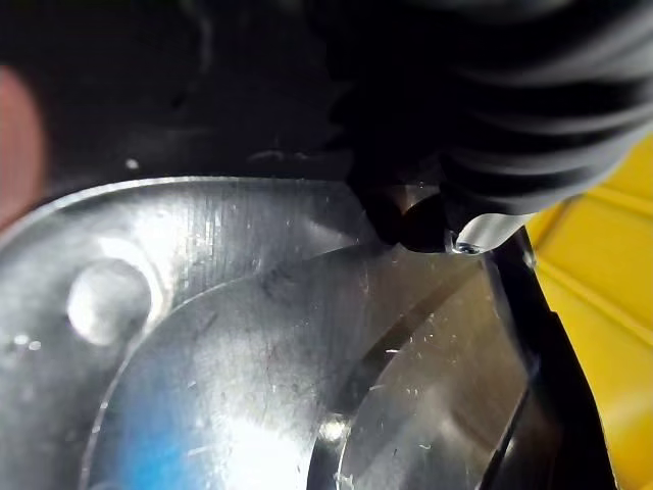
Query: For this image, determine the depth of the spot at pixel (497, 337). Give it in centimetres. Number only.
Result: 14
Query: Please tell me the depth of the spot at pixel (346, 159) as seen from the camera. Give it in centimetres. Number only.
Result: 10
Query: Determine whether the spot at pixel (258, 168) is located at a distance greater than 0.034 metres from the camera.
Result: yes
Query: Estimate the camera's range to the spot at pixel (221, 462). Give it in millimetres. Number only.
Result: 63
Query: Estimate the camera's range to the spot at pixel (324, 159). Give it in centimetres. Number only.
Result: 9
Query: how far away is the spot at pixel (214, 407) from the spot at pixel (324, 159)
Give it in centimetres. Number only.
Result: 7
